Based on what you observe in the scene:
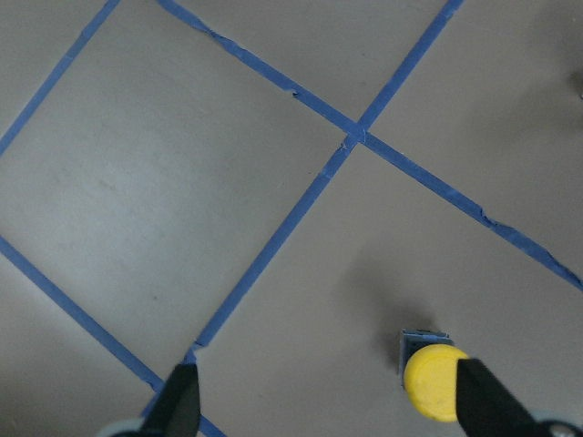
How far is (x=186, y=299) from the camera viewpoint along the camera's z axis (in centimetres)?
32.4

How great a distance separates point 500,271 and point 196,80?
0.273 meters

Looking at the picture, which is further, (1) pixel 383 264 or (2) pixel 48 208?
(2) pixel 48 208

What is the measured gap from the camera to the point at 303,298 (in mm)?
311

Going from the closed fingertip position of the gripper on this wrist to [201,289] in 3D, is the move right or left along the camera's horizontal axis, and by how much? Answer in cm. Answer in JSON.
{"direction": "left", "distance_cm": 8.1}

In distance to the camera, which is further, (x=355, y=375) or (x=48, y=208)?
(x=48, y=208)

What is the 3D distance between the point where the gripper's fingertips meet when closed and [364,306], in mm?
149

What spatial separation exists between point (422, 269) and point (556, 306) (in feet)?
0.297

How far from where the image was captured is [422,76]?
31.6 cm

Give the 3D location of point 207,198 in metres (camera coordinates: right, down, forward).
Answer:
(-0.067, -0.017, 0.331)

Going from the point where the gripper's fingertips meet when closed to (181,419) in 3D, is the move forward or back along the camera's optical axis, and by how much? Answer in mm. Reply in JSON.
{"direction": "back", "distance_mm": 36}

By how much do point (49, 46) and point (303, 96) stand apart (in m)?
0.232

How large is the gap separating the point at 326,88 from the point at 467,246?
0.515ft

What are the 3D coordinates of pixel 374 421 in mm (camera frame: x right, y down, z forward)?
(57, 140, 294)

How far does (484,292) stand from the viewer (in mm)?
293

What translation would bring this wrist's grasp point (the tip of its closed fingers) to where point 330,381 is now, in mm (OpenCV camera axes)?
(15, 58, 141)

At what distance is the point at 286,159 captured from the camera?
12.79 inches

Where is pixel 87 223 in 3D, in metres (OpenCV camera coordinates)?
(-0.166, 0.003, 0.343)

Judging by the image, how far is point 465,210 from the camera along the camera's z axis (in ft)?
0.989

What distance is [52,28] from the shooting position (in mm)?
370

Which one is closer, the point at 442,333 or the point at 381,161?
the point at 442,333

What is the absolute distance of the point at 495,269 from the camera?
29.4cm

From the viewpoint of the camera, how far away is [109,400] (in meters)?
0.323

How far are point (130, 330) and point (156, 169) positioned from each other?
127 mm

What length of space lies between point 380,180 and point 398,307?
0.092 metres
